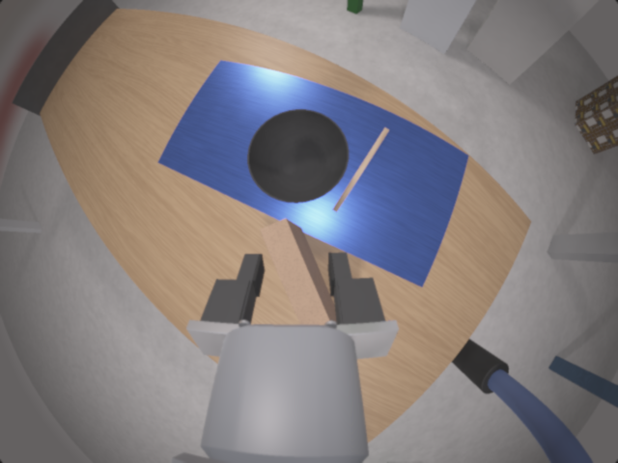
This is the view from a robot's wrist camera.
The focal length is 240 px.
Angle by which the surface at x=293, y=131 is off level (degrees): 48
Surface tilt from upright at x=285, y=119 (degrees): 18
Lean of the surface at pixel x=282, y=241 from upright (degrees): 90
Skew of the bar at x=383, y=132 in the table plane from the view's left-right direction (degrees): 57
